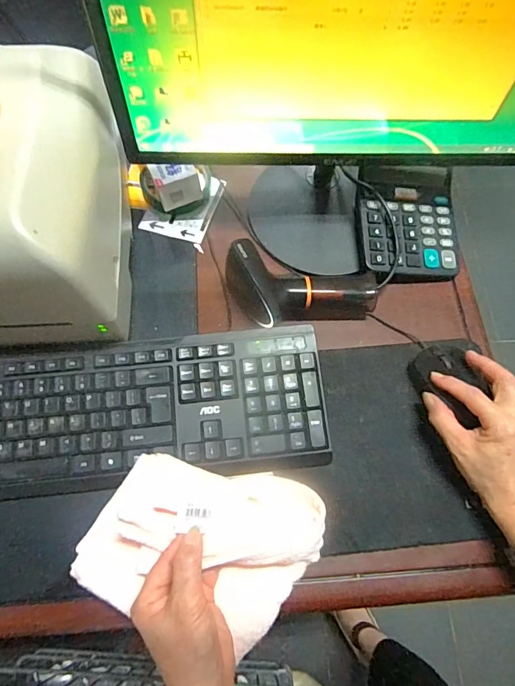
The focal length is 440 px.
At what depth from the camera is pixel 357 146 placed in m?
0.441

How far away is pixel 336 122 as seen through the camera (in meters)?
0.422

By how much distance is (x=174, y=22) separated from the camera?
1.091 ft

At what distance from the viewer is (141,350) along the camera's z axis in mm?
433

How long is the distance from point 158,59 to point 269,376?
28.8cm

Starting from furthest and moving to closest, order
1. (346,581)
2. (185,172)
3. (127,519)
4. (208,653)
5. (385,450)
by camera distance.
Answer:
(185,172)
(385,450)
(346,581)
(127,519)
(208,653)

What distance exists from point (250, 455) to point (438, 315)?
26.4cm

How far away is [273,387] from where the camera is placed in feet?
1.400

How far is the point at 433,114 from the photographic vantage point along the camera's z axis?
16.19 inches

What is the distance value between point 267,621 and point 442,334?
33.0 cm

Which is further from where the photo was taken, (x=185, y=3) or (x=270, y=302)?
(x=270, y=302)

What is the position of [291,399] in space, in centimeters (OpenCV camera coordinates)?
(3.3, 5.4, 42.5)

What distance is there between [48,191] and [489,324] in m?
1.320

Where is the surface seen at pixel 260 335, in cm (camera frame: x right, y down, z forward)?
(0.3, -0.8, 44.3)

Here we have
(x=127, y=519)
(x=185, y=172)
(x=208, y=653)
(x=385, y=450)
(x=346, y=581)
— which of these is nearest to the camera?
(x=208, y=653)

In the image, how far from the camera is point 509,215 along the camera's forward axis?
4.755 feet

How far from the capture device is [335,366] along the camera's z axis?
464 millimetres

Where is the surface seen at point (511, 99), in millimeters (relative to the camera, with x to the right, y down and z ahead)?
(230, -221, 399)

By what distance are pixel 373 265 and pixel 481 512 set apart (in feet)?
0.883

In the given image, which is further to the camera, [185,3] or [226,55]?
[226,55]

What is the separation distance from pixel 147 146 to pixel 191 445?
29.4 cm

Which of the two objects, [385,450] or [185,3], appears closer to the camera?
[185,3]

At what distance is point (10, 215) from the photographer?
12.25 inches
